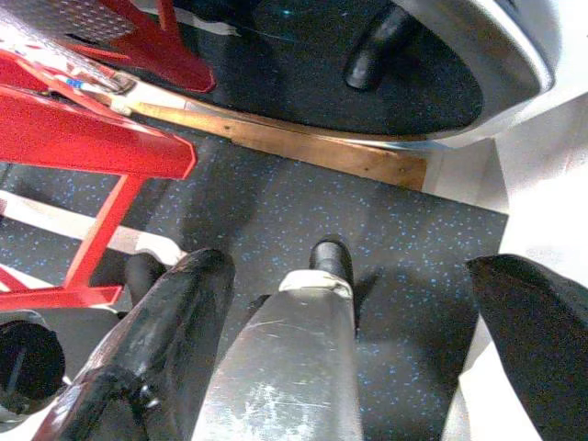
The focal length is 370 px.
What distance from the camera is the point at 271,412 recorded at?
12.5 cm

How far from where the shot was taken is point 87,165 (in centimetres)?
46.4

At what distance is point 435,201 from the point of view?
59.4 centimetres

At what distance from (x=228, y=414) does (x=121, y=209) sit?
0.507 metres

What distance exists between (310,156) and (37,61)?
20.85 inches

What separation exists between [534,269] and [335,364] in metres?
0.099

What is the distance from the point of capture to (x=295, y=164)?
62.7 cm

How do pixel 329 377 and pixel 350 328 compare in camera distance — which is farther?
pixel 350 328

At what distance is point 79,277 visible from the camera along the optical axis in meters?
0.580

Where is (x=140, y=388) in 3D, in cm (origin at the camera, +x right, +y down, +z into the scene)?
(-2.3, 2.6, 5.6)

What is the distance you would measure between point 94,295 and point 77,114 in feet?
1.063

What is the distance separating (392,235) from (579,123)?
286mm

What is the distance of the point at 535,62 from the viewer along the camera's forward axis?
17.0 centimetres

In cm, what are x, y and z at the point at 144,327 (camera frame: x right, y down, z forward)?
(-2.5, 1.9, 6.2)

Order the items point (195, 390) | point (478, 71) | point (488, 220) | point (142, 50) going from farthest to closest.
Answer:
1. point (488, 220)
2. point (142, 50)
3. point (478, 71)
4. point (195, 390)

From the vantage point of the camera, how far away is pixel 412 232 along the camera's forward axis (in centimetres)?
60.2

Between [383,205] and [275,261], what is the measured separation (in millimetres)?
206

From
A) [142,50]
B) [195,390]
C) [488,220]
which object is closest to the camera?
[195,390]

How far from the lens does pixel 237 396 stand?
0.133 metres

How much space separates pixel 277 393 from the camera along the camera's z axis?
13.2cm

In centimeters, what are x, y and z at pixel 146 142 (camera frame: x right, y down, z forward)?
(-21.9, -10.9, 54.8)

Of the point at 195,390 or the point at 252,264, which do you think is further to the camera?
the point at 252,264

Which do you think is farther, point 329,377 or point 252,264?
point 252,264
